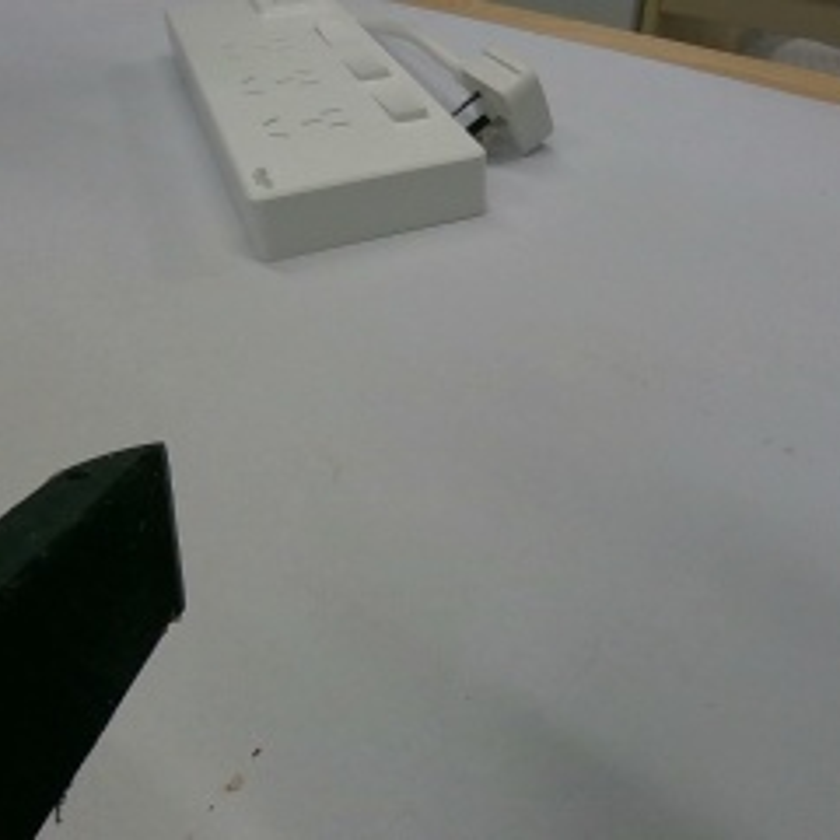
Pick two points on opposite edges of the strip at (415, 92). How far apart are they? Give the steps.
Physical size ~ 12.4 cm
Endpoints: (210, 138), (528, 68)
Apparent size = sqrt((528 - 210)**2 + (138 - 68)**2) = 326 px
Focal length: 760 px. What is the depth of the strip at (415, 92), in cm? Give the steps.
Depth = focal length * physical size / apparent size = 760 * 12.4 / 326 = 28.9 cm
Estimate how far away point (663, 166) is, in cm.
31.1
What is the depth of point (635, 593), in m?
0.168
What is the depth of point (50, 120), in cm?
34.6
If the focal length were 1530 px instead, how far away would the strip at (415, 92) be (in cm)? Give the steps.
Depth = focal length * physical size / apparent size = 1530 * 12.4 / 326 = 58.2 cm
